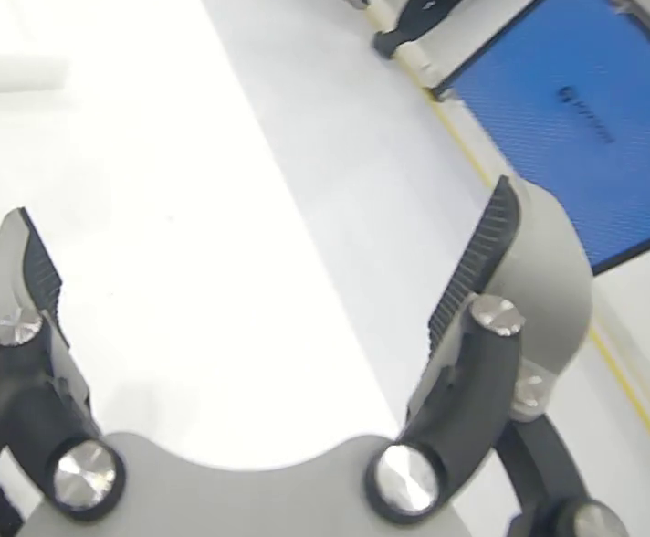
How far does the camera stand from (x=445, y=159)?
2.697m

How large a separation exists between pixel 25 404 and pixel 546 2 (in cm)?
318.6

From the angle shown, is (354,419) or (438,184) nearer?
(354,419)

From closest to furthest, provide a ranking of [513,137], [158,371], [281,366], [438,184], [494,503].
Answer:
[158,371] < [281,366] < [494,503] < [438,184] < [513,137]

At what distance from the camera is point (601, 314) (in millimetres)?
2659

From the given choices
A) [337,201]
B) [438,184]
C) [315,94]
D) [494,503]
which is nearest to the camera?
[494,503]

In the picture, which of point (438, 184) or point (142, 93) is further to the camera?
point (438, 184)

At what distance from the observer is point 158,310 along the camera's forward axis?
37.9 centimetres

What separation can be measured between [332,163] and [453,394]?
189.0cm

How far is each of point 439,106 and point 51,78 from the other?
9.721ft

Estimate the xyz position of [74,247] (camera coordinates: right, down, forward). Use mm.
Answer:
(-207, -15, 348)

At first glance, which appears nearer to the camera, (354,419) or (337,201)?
(354,419)

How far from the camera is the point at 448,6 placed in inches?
102.25

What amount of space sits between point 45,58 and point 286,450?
1.388 feet

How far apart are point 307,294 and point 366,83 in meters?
2.365

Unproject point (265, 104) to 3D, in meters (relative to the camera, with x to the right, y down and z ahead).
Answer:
(-0.216, -0.699, 1.788)

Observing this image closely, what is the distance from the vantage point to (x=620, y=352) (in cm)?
263.6

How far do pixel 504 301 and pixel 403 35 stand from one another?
3095 mm

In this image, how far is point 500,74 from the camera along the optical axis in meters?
2.729

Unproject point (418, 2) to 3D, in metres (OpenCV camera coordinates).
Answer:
(0.635, -1.652, 2.604)

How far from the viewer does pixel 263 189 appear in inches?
21.10

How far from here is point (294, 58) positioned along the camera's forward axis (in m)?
2.165

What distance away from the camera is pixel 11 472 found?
0.866 ft
